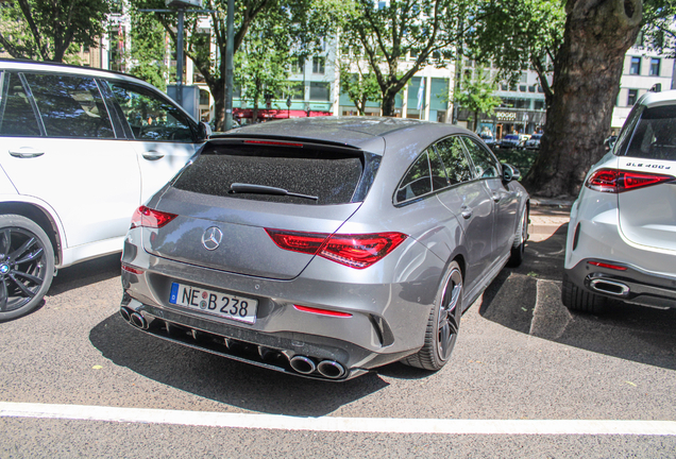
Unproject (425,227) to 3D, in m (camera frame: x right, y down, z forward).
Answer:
(0.49, -0.01, 3.11)

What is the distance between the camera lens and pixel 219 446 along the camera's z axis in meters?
2.61

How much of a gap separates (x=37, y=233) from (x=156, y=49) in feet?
155

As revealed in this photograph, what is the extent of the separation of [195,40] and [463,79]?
4048 cm

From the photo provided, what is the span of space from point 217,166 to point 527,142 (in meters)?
52.9

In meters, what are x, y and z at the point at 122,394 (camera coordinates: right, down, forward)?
(-1.21, 0.93, 3.10)

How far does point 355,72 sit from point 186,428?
5302cm

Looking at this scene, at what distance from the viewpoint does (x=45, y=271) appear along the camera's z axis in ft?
14.3

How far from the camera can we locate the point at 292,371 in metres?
2.79

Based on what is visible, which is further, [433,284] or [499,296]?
[499,296]

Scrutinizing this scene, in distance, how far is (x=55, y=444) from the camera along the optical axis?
8.47ft

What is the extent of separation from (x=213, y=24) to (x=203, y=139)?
60.3 feet

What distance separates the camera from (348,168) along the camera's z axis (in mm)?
2990

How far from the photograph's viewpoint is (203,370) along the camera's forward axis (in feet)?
11.4

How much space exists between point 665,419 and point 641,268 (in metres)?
1.14

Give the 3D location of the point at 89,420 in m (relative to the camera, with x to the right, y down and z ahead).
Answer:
(-1.26, 0.97, 2.81)

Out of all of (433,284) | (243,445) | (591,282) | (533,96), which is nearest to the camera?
(243,445)

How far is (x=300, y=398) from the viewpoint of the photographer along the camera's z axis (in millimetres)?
3164

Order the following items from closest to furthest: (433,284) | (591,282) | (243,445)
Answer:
(243,445) < (433,284) < (591,282)

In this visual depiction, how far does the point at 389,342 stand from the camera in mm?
2850

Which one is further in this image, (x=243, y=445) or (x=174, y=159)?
(x=174, y=159)

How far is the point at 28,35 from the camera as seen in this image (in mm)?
27391

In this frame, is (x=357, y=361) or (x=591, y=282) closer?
(x=357, y=361)
